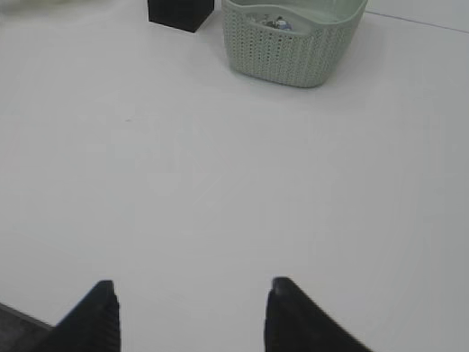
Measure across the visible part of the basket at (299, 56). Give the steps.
Real span ≈ 13.7 cm
Opposite edges: (225, 43), (348, 43)
Span in the image = 348 - 225 = 123 px
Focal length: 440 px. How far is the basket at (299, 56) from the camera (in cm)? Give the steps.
Distance = focal length · real span / span in the image = 440 · 13.7 / 123 = 49.0 cm
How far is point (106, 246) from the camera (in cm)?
39.2
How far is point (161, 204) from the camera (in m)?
0.42
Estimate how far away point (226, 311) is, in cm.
35.4
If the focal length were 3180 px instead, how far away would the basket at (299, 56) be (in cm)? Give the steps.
Distance = focal length · real span / span in the image = 3180 · 13.7 / 123 = 354.2 cm
